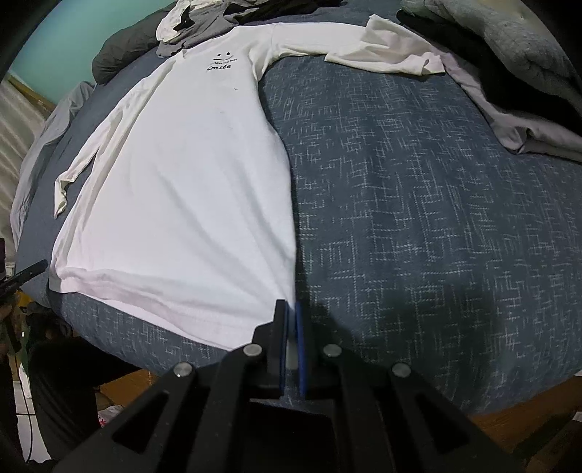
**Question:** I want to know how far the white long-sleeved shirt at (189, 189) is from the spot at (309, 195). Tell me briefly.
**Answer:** They're about 115 millimeters apart.

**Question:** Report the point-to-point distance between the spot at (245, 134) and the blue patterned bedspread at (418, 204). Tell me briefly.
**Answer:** Best guess: 163 millimeters.

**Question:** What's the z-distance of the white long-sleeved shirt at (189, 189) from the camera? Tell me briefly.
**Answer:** About 191 millimeters from the camera.

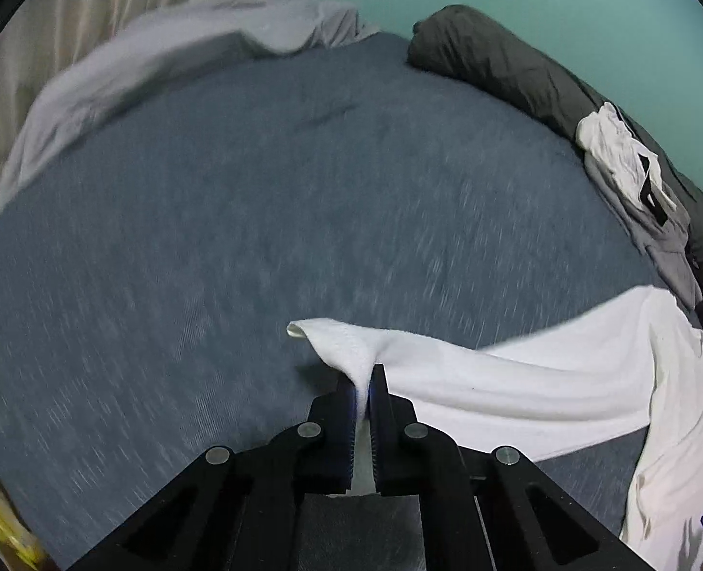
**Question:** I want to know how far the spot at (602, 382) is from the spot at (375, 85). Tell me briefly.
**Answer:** They're about 613 millimeters apart.

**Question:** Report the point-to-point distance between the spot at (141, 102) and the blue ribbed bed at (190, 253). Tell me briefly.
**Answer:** Best guess: 400 millimeters.

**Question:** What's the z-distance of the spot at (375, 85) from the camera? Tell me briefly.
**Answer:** About 497 millimeters from the camera.

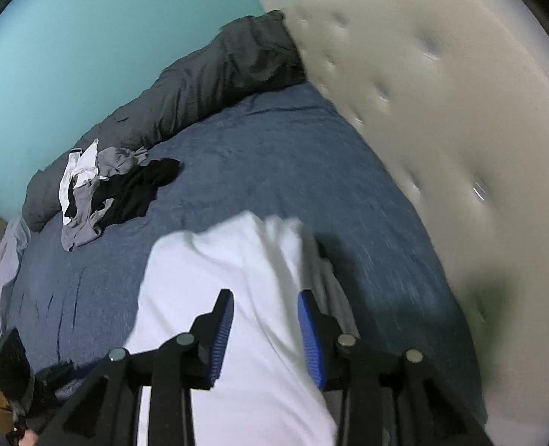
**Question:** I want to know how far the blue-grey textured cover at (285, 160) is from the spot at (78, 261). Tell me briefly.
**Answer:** They're about 746 millimeters apart.

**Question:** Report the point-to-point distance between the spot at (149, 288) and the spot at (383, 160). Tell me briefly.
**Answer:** Best guess: 411 millimeters.

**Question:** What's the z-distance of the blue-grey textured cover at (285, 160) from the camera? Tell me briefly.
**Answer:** About 464 millimeters from the camera.

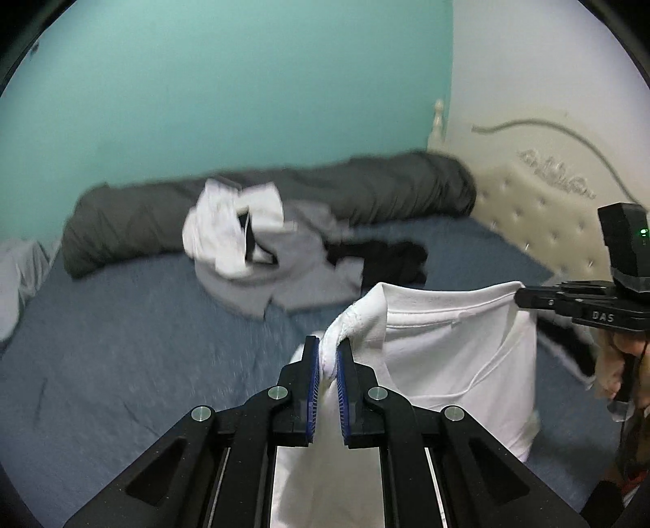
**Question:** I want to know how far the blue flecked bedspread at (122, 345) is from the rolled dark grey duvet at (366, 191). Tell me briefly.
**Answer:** They're about 903 millimeters apart.

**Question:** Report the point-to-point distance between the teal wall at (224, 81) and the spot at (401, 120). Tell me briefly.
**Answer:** Best guess: 857 millimeters.

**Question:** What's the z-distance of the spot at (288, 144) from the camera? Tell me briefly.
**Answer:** About 945 millimeters from the camera.

